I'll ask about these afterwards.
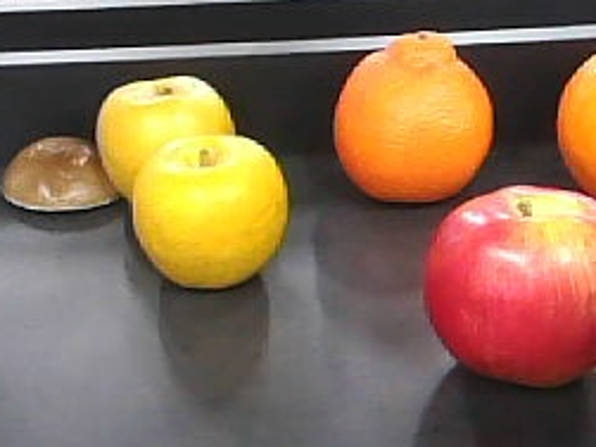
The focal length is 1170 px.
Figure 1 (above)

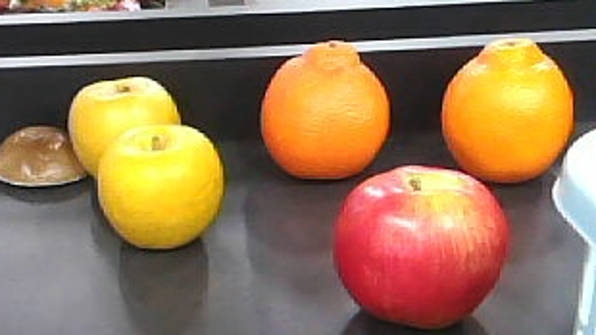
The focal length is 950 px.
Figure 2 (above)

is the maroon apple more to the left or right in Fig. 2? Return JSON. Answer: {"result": "right"}
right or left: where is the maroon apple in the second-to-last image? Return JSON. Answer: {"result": "right"}
